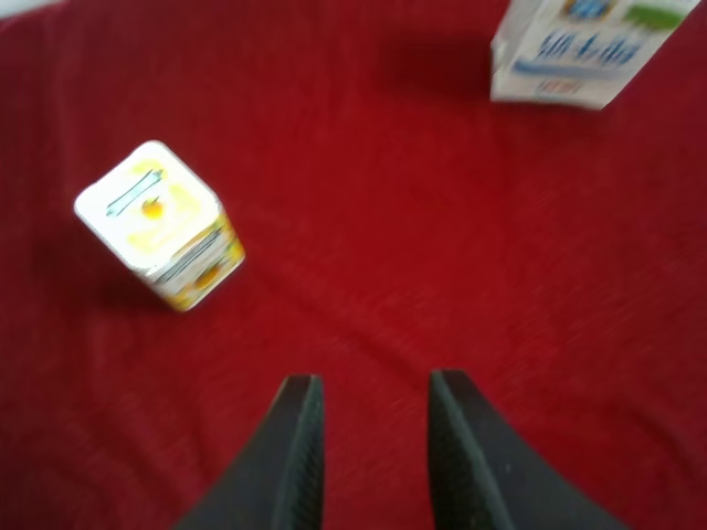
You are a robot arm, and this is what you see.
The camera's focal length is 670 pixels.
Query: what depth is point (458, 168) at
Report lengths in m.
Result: 0.360 m.
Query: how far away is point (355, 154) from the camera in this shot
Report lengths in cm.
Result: 36.1 cm.
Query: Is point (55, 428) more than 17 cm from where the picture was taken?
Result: Yes.
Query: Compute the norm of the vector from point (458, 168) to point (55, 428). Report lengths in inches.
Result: 9.3 in.
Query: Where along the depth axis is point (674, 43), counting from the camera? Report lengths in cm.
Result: 38.5 cm.
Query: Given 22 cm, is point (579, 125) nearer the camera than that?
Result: No.
